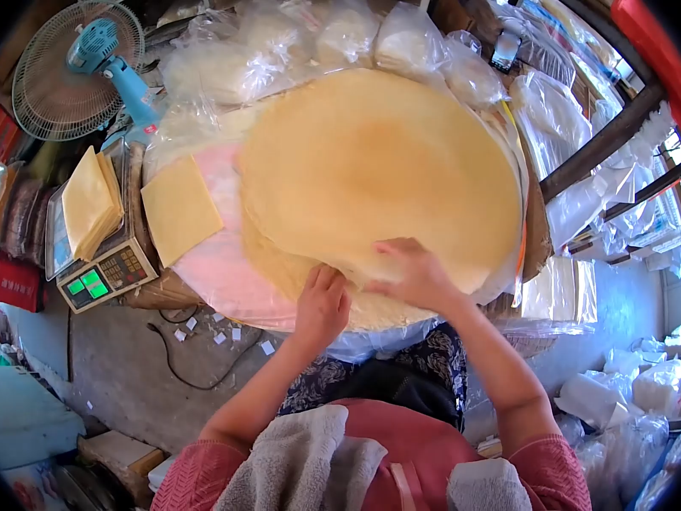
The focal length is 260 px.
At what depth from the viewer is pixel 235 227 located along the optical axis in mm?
422

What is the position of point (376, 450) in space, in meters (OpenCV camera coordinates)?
(0.038, 0.205, 0.220)

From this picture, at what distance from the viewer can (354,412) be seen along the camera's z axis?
343 millimetres

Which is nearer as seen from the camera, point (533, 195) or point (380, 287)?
point (380, 287)

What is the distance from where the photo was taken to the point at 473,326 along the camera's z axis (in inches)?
11.71

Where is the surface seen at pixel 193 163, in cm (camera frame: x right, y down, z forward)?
(-29.1, -18.3, 43.8)

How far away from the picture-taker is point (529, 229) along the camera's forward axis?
17.88 inches

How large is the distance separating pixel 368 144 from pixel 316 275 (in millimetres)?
288

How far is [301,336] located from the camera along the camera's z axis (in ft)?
1.127

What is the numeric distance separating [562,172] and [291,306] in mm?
616

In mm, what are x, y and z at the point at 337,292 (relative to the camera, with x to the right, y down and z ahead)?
(-4, 51, 358)

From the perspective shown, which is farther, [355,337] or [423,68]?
[423,68]

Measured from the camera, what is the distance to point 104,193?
318mm

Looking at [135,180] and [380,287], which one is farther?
[135,180]

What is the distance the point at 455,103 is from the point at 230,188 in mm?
580

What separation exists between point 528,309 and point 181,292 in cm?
81.1

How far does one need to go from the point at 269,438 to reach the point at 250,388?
3.96 inches

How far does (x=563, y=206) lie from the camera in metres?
0.421

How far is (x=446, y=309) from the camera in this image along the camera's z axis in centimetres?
30.9

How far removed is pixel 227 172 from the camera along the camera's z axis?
451mm

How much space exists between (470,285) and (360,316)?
8.50 inches

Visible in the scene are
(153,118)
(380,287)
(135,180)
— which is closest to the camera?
(380,287)

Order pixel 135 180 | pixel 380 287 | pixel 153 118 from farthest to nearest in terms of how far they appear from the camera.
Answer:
1. pixel 153 118
2. pixel 135 180
3. pixel 380 287
